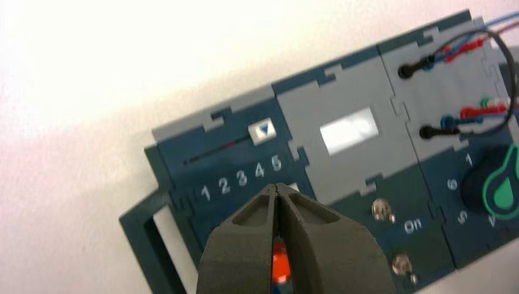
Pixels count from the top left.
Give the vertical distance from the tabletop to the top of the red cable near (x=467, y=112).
11.6 centimeters
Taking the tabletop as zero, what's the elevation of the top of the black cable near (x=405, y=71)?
11.3 centimeters
